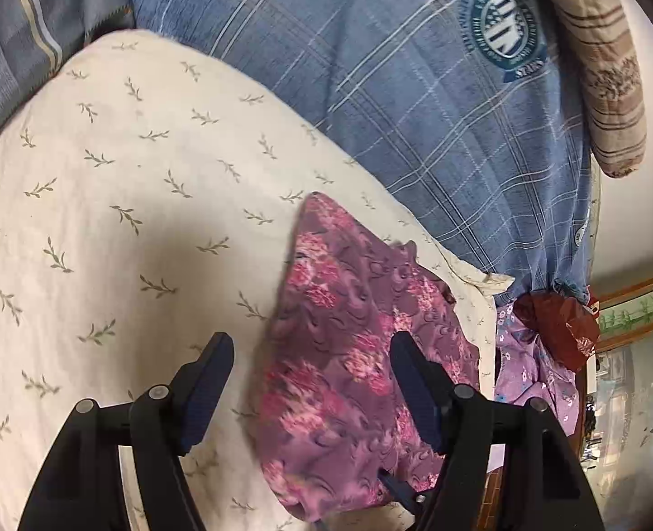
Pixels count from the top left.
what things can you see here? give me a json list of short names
["mauve floral cloth", "cream fabric with sprigs", "blue checked fabric", "rolled beige striped fabric", "lilac patterned cloth", "shiny reddish-brown bundle", "black gripper fingers", "wooden-framed picture"]

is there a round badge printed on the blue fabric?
yes, near the top

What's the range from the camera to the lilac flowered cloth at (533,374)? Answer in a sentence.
The depth at the lilac flowered cloth at (533,374) is 53.6 cm.

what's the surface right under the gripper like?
a cream fabric with small leafy sprigs

